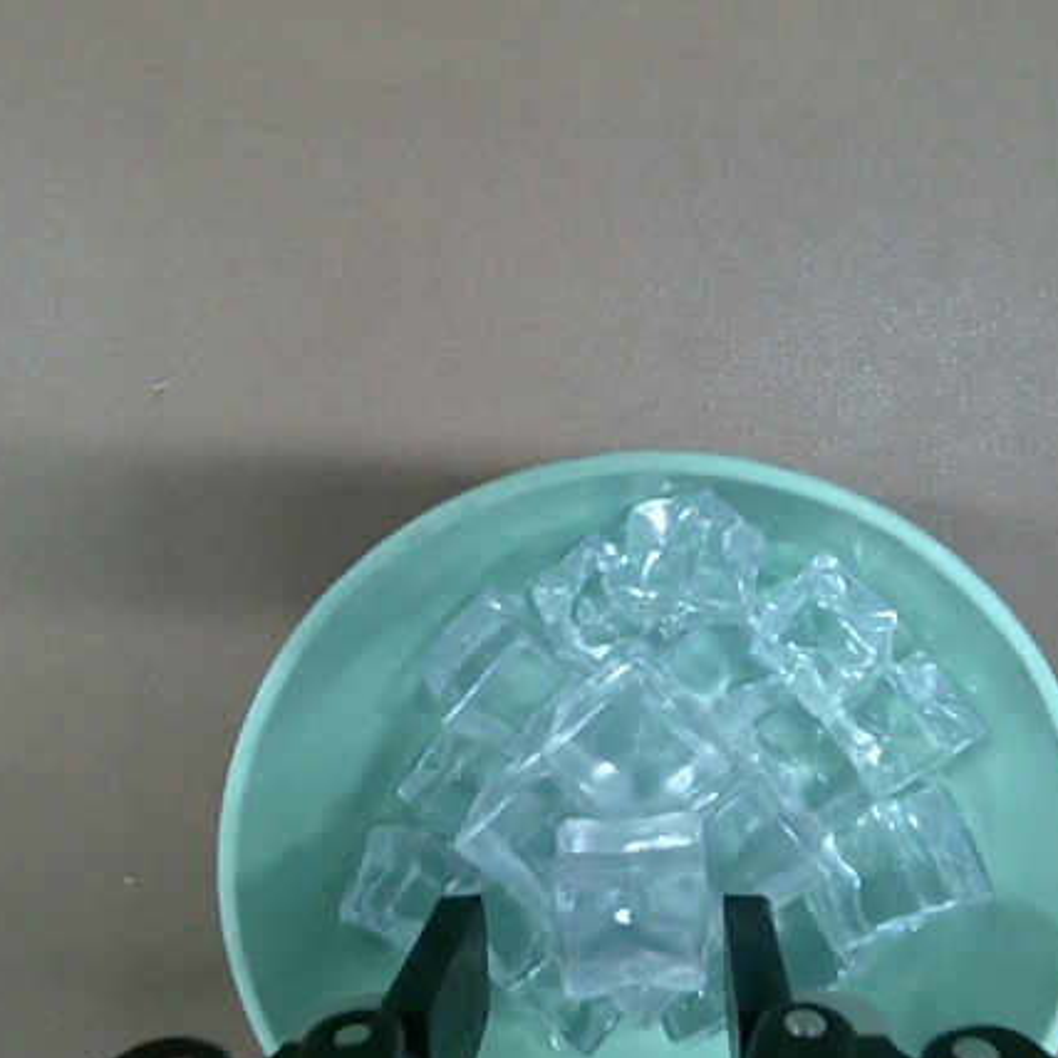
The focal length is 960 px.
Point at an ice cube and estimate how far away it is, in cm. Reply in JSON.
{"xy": [635, 905], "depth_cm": 15.9}
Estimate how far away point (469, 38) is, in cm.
17.2
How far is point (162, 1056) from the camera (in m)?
0.11
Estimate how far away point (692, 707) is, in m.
0.17
